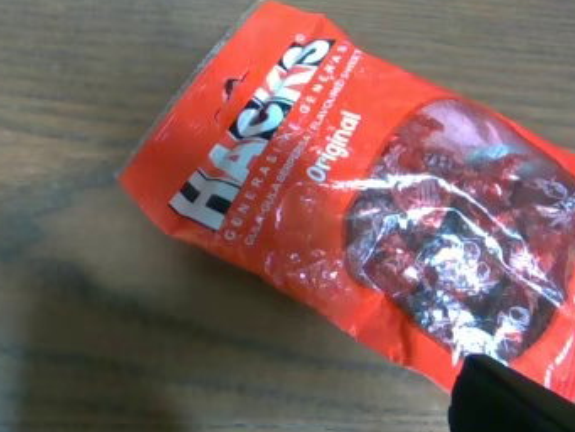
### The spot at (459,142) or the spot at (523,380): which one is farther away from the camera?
spot at (459,142)

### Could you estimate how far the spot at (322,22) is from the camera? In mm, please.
222

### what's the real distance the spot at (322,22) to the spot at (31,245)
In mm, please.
143

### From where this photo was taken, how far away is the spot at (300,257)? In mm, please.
183

